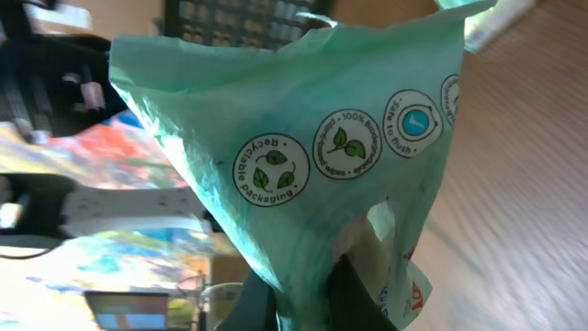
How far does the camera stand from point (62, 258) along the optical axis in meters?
1.486

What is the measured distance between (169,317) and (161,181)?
1.004 m

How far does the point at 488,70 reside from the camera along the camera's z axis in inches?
9.27

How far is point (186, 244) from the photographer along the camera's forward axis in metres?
1.647

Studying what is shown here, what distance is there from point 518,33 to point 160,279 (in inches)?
78.75

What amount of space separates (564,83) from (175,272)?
194.9 cm

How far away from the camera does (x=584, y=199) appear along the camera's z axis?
0.568 feet

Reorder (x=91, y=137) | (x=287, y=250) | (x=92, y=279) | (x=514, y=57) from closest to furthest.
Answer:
1. (x=287, y=250)
2. (x=514, y=57)
3. (x=91, y=137)
4. (x=92, y=279)

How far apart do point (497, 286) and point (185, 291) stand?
1764 mm

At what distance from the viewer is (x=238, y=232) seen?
3.02 inches

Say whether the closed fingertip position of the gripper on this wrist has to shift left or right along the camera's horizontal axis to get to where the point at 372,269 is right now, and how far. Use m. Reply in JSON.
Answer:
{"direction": "right", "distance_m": 0.026}

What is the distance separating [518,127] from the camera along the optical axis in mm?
210

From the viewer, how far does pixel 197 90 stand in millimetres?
79

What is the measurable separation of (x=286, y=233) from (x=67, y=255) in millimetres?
1850

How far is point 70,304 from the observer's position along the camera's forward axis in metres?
1.714

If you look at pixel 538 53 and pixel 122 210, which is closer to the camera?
pixel 538 53

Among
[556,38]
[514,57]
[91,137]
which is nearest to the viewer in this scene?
[556,38]

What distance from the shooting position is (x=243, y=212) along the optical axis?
2.99 inches

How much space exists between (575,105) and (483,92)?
0.063 metres

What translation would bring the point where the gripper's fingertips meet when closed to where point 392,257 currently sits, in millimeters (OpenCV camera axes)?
(34, -4, 3)

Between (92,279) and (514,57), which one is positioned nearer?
(514,57)

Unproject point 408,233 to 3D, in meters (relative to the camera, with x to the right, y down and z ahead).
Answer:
(0.038, 0.022, 0.095)

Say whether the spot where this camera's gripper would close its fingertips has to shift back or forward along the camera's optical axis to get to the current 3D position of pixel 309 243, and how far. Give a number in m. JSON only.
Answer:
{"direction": "back", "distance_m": 0.018}

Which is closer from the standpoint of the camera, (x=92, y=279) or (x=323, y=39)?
(x=323, y=39)

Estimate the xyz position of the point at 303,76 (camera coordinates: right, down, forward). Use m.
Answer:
(0.003, -0.023, 0.079)

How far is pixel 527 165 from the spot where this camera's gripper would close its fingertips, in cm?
19.8

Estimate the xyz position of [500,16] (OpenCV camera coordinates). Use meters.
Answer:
(0.154, -0.109, 0.217)
